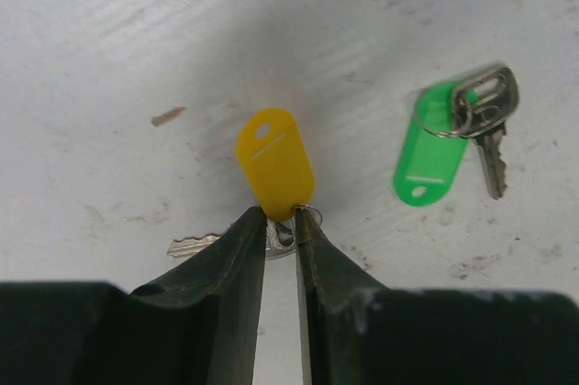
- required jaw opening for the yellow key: 0.02 meters
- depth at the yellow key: 0.12 meters
